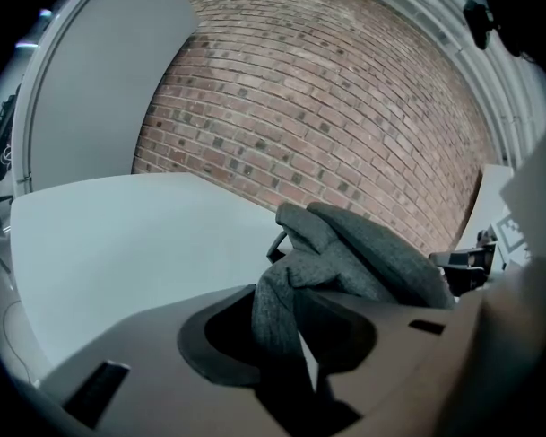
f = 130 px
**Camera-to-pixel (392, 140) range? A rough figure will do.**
44 centimetres.

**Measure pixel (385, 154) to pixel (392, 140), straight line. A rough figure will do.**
8 centimetres.

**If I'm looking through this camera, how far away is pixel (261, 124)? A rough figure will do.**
47 centimetres.

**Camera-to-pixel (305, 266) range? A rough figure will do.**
9 centimetres.

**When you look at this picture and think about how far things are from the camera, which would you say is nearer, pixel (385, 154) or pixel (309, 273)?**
Pixel (309, 273).

